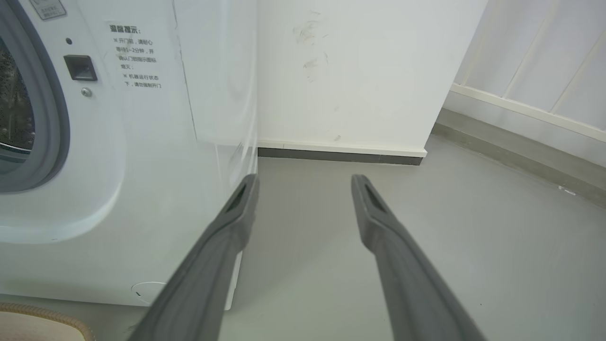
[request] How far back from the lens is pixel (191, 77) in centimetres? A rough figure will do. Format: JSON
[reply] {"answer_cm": 21}
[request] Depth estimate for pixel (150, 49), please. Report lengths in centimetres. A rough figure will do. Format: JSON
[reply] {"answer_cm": 18}
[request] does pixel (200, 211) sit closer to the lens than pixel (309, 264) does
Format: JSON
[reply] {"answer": true}
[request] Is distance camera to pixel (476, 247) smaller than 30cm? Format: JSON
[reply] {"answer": false}
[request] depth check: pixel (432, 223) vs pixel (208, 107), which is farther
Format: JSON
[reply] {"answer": "pixel (432, 223)"}
